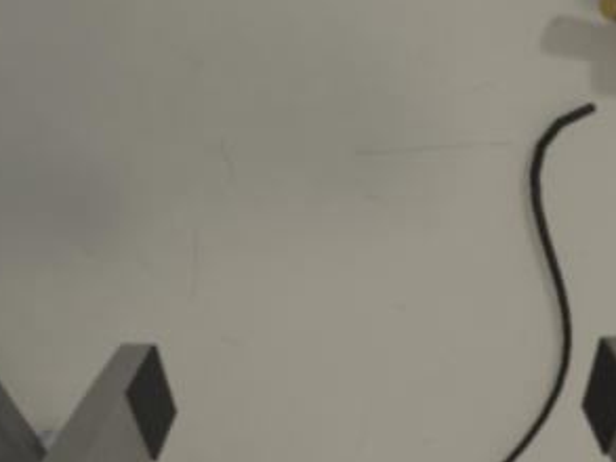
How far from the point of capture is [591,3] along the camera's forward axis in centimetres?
20.7

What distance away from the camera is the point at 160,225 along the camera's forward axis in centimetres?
19.6

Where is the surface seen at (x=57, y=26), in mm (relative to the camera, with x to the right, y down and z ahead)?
(-94, -79, 169)

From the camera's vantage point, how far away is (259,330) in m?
0.215

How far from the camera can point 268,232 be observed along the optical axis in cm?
20.5

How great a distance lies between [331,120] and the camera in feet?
0.655

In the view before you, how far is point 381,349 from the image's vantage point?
0.753ft

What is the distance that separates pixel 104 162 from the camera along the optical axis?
0.607ft

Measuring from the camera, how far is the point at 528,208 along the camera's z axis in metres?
0.228

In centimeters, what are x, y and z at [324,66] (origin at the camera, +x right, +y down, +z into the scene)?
(0.5, -6.4, 19.4)

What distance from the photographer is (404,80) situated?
0.660 feet

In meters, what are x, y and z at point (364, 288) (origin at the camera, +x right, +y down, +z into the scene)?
(0.025, 0.025, 0.220)
